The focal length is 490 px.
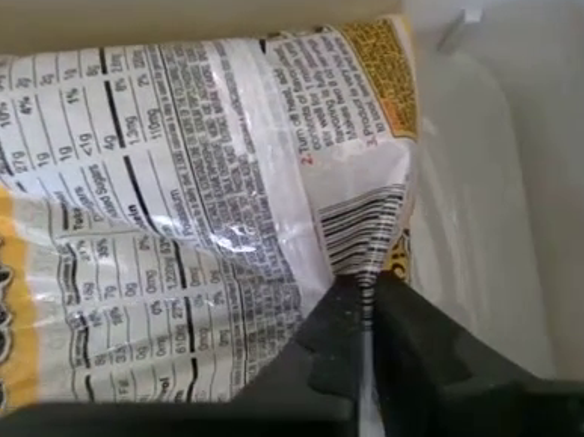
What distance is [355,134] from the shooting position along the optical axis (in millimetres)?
107

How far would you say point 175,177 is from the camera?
0.350 feet

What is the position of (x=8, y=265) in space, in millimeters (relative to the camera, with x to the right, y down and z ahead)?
(-64, 11, 111)

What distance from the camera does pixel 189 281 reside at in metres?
0.112

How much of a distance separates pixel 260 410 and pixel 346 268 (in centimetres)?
7.4

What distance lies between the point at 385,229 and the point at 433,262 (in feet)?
0.144

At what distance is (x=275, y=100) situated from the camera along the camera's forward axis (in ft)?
0.353

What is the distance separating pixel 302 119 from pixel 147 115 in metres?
0.034

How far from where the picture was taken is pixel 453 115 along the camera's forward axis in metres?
0.150

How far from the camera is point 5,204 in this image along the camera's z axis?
0.109 m

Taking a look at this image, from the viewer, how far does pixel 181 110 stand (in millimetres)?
107

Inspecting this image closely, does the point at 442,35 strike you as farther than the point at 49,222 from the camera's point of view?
Yes

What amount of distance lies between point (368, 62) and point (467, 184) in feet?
0.181

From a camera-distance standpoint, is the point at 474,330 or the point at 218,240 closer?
the point at 218,240

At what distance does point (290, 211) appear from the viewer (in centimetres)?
10.8

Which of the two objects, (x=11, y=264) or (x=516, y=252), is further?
(x=516, y=252)

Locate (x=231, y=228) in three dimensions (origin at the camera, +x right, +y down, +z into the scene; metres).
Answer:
(-0.013, 0.002, 0.109)

